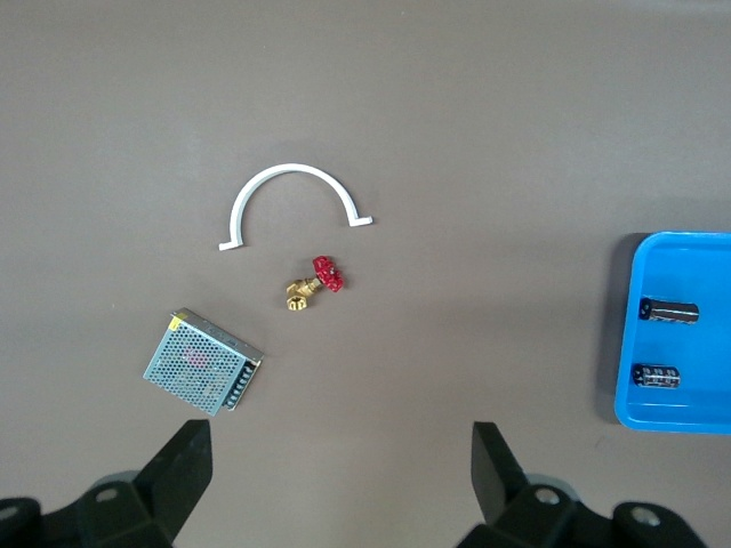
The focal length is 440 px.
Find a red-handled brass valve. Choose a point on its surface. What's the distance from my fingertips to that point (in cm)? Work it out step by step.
Where the fingertips would meet: at (341, 446), depth ~ 16.4 cm
Red-handled brass valve: at (328, 276), depth ~ 55.0 cm
Forward = object depth - fingertip depth = 55.0 - 16.4 = 38.6 cm
Right of the fingertips ~ -4.0 cm
Down from the fingertips ~ -6.5 cm
Distance = sqrt(forward**2 + right**2 + down**2) = sqrt(38.6**2 + (-4.0)**2 + (-6.5)**2) = 39.3 cm
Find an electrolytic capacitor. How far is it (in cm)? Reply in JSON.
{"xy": [664, 311], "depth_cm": 55.6}
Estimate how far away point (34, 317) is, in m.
0.618
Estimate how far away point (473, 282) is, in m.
0.589
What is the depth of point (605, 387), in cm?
60.7
